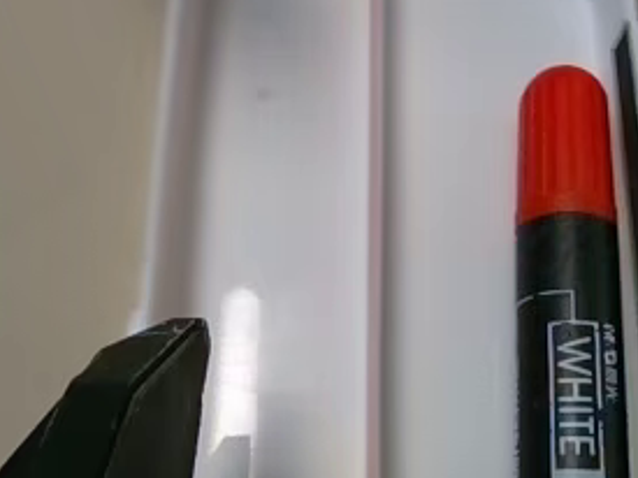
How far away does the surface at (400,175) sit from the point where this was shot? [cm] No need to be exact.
roughly 17 cm
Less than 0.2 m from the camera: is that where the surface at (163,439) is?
yep
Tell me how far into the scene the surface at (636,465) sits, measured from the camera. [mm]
roughly 139 mm
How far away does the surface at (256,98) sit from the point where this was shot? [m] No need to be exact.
roughly 0.17 m
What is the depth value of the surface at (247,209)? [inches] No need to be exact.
roughly 6 in
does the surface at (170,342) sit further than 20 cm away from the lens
nope
